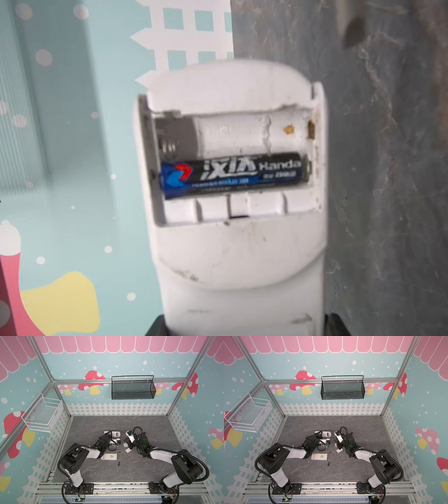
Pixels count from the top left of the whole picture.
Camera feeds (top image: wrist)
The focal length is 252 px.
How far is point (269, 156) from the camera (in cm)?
7.7
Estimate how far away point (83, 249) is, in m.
0.415
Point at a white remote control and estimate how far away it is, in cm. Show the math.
Position in the image: (234, 266)
Edge pixels: (152, 252), (327, 234)
Size in pixels = √((327 − 152)² + (252 − 234)²) = 176 px
True size ≈ 5.5 cm
Distance from the camera = focal length × true size / size in pixels = 252 × 5.5 / 176 = 7.9 cm
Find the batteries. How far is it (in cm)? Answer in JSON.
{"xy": [234, 176], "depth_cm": 7.6}
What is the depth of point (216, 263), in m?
0.078
